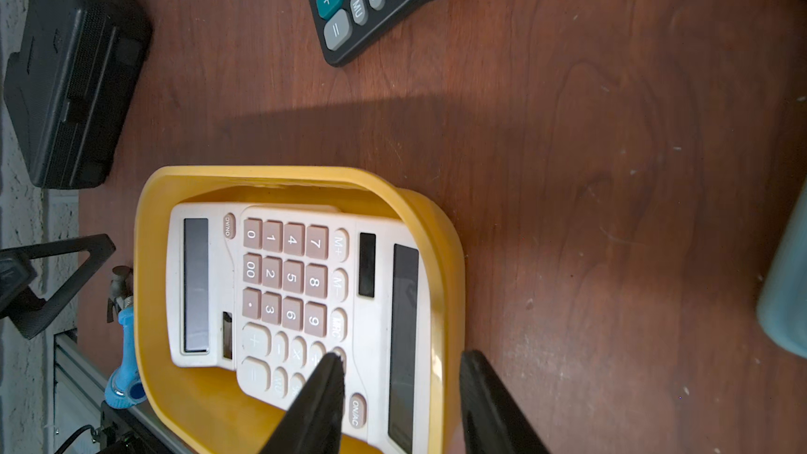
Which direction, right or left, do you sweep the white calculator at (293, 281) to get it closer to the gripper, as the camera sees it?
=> right
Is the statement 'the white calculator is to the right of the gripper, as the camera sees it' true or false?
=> false
